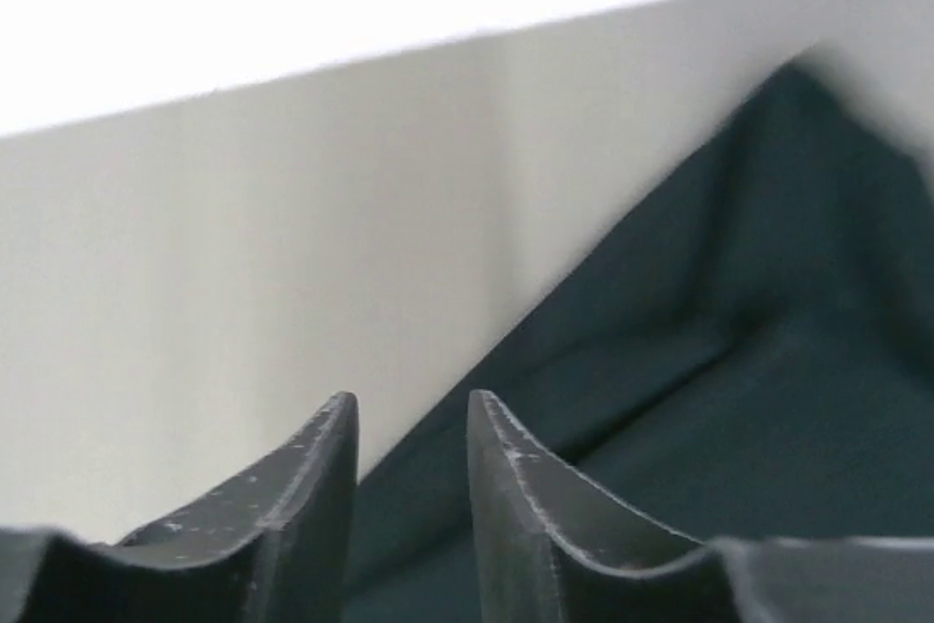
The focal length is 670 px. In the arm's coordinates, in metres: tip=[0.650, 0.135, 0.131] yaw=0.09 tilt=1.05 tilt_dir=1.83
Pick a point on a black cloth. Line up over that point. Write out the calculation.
Black cloth: pixel (753, 360)
Spot straight below the gripper: (491, 411)
Offset right in the picture ≈ 0.087 m
Offset up in the picture ≈ 0.016 m
Picture right, in the arm's axes = (cos(yaw), sin(yaw)) = (cos(0.09), sin(0.09)) = (0.996, 0.090)
Picture up, in the arm's axes = (-sin(yaw), cos(yaw)) = (-0.090, 0.996)
Move = offset right · picture right + offset up · picture up = 0.087 · (0.996, 0.090) + 0.016 · (-0.090, 0.996) = (0.085, 0.024) m
Target = tip + move = (0.650, 0.135) + (0.085, 0.024) = (0.735, 0.159) m
Distance to move = √(0.085² + 0.024²) = 0.088 m
Lined up before moving (within 0.02 m)? 0.088 ≥ 0.02, so no
